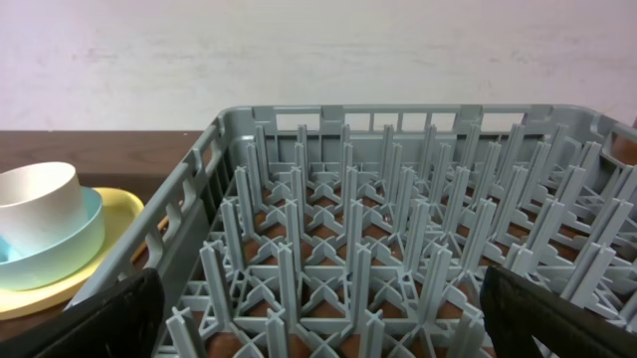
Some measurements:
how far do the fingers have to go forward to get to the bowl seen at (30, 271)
146 millimetres in the pointing direction.
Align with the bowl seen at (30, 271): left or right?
Hmm, left.
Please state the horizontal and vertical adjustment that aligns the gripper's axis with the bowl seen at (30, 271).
It's 250 millimetres left and 120 millimetres down.
